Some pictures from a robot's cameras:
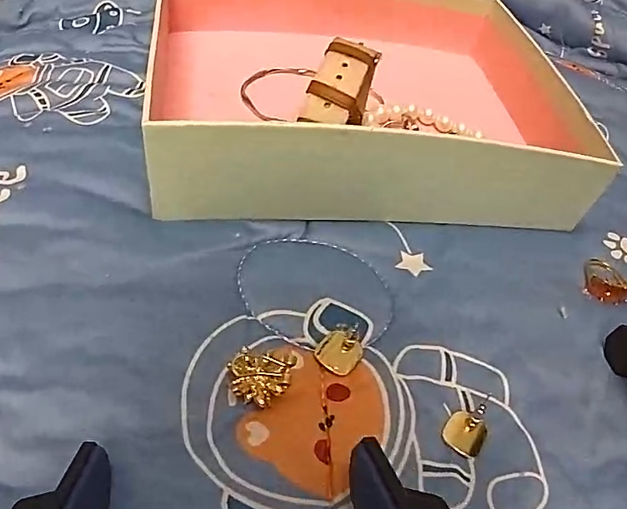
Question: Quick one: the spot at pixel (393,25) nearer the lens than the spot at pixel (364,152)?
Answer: No

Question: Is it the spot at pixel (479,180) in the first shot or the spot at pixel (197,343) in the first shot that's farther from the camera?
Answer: The spot at pixel (479,180) in the first shot

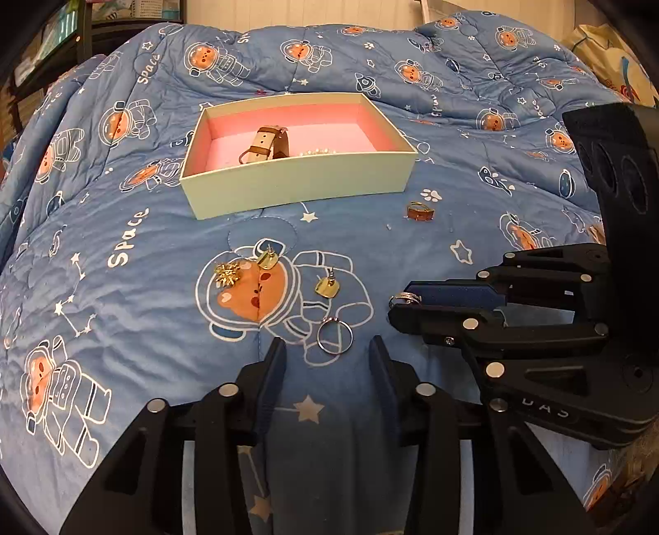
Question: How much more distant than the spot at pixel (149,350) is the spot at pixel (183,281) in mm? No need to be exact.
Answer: 35 mm

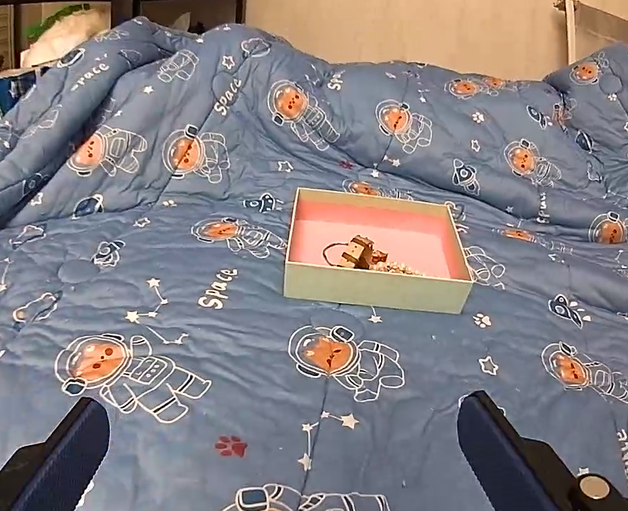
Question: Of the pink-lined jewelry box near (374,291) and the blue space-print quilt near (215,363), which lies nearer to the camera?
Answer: The blue space-print quilt

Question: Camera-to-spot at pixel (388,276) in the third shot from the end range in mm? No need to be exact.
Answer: 185 mm

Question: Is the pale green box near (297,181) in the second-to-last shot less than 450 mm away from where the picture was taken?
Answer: Yes

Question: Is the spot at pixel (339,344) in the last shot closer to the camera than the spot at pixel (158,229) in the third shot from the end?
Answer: No

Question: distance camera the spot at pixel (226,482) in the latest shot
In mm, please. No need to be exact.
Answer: 248 mm

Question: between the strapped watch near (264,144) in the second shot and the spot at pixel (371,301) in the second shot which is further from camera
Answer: The strapped watch near (264,144) in the second shot

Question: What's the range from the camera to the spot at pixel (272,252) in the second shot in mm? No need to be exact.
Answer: 172 mm

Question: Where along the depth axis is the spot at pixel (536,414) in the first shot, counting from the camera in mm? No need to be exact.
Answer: 149 mm

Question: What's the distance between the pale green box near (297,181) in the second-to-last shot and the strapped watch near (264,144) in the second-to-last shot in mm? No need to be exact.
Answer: 41 mm

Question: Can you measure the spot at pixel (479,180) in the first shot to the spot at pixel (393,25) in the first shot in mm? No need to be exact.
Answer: 149 mm

